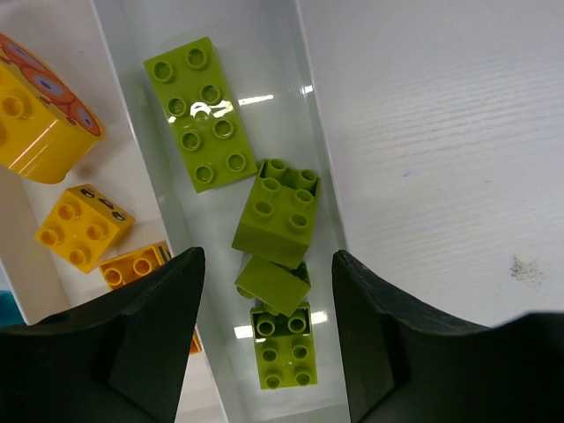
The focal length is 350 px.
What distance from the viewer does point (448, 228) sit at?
187mm

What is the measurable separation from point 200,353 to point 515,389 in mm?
189

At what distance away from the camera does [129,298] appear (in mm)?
90

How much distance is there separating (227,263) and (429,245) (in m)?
0.112

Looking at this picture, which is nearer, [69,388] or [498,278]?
[69,388]

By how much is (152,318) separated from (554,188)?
0.207 meters

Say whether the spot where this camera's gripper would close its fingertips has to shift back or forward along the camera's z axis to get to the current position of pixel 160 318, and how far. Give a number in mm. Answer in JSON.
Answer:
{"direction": "back", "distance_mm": 52}

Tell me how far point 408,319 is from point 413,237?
0.123m

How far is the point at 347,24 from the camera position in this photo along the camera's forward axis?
0.540 ft

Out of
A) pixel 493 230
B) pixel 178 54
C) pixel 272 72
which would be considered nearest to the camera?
pixel 178 54

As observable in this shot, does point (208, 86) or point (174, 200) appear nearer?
point (208, 86)

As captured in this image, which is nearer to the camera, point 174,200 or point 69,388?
point 69,388

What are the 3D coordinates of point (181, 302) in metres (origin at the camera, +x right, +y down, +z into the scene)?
(-0.033, 0.029, 0.116)

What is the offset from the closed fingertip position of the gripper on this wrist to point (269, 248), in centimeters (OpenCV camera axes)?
(0.2, -0.3, 0.1)

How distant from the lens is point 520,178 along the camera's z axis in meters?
0.181

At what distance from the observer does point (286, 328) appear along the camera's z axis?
176 millimetres

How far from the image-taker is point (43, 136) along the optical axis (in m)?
0.139

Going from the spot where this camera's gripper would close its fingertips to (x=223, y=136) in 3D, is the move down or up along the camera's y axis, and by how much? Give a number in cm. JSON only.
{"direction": "up", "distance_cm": 5.3}

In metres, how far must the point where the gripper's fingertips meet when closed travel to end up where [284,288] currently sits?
0.021

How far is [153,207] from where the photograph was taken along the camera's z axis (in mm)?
181

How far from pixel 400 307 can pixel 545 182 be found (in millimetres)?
154

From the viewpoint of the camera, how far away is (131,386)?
7.9 cm

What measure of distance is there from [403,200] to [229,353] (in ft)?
0.431

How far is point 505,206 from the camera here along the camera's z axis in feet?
0.604

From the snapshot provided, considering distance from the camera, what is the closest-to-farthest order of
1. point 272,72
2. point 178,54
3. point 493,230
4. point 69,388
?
point 69,388 < point 178,54 < point 272,72 < point 493,230

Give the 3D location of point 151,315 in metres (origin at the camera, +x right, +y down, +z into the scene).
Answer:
(-0.034, 0.026, 0.091)

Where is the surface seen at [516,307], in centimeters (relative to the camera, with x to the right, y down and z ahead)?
(13.8, 5.2, 19.8)
